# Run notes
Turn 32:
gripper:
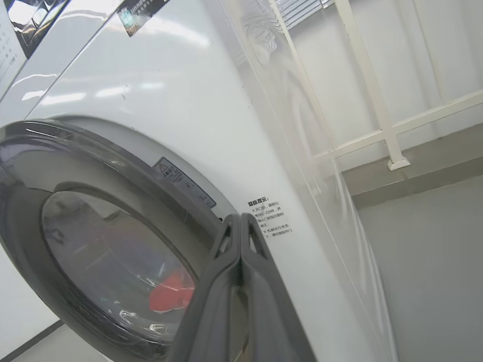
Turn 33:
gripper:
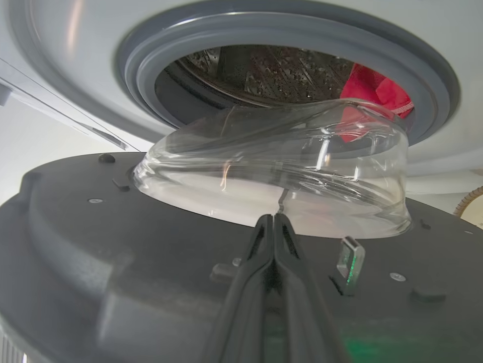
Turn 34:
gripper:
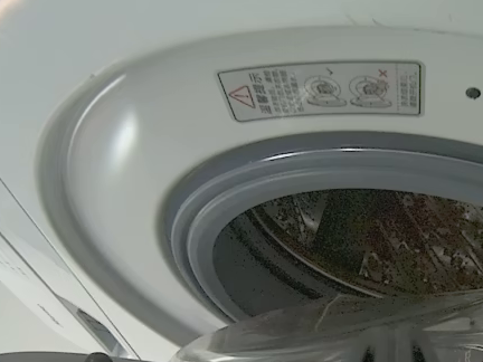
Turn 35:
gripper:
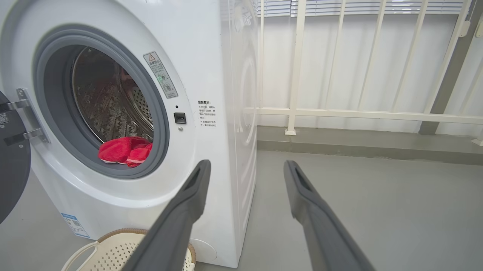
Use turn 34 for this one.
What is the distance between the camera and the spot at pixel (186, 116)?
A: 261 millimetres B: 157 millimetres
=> A
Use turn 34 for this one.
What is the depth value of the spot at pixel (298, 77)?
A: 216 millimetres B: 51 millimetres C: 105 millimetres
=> A
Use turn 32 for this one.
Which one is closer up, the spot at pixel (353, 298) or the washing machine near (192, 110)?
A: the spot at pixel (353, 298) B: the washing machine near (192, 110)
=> B
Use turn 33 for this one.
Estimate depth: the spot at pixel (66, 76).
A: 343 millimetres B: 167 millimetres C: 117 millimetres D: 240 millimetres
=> D
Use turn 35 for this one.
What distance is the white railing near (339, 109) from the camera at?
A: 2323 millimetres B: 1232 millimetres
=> B
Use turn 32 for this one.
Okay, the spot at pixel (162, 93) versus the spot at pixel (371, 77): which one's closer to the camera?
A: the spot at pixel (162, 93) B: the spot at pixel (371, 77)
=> A
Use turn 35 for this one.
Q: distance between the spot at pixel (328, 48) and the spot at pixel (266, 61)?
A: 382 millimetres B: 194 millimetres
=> A
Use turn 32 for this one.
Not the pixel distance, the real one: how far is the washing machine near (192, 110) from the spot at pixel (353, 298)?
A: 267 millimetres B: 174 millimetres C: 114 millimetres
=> A
